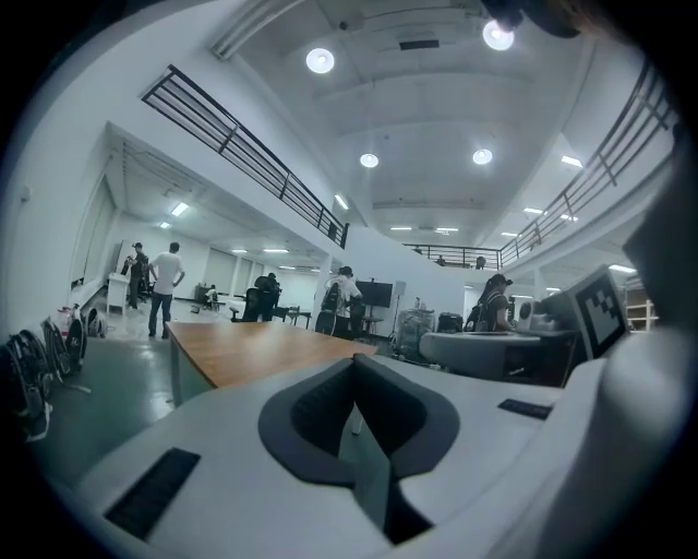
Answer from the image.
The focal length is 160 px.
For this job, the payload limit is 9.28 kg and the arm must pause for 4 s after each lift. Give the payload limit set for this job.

9.28 kg

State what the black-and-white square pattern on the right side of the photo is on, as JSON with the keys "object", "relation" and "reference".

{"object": "black-and-white square pattern", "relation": "on", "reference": "tilted grey panel"}

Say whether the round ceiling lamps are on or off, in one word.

On

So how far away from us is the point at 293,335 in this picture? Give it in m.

1.13

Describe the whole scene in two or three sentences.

A wide fisheye view shows a large white indoor hall with a high ceiling and a railed upper level. Several people are standing around the room among tables and equipment, and a brown-topped table is near the camera. Dark gripper jaws fill the lower middle of the view.

